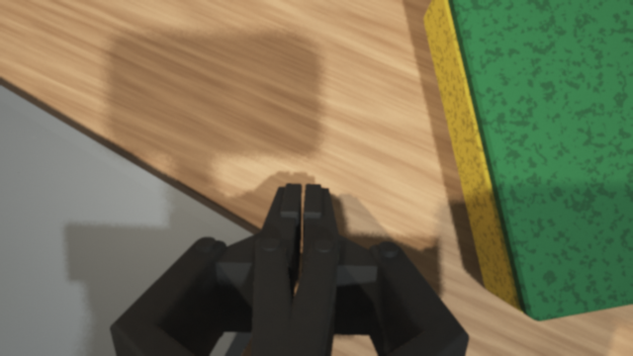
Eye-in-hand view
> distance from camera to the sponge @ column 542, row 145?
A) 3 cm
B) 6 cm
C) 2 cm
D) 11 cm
D)
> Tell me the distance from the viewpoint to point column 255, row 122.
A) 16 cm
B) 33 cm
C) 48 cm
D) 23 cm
A)
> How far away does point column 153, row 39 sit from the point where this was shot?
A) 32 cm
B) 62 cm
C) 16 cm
C)
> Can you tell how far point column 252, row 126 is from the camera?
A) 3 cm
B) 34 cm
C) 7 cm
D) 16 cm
D)
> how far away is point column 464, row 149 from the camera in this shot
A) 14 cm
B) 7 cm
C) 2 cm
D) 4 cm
A)
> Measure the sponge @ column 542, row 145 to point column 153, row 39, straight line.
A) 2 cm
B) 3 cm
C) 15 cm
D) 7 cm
C)
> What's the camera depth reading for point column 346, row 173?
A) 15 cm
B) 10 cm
A)
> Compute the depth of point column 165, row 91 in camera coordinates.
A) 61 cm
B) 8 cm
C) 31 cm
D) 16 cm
D)
